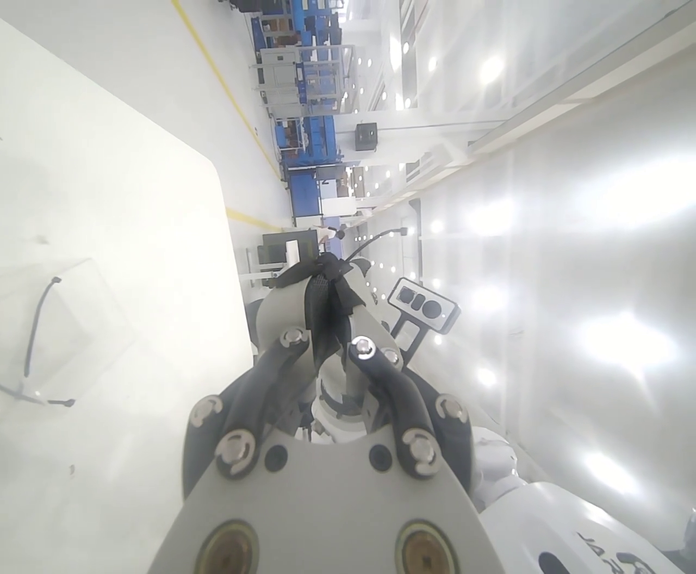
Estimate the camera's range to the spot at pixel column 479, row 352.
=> about 4881 mm
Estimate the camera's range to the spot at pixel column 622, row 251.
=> about 2982 mm
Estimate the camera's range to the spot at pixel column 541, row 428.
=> about 3836 mm
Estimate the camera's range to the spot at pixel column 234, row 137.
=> about 2902 mm
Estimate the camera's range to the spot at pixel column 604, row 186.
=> about 3122 mm
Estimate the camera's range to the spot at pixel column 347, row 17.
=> about 4914 mm
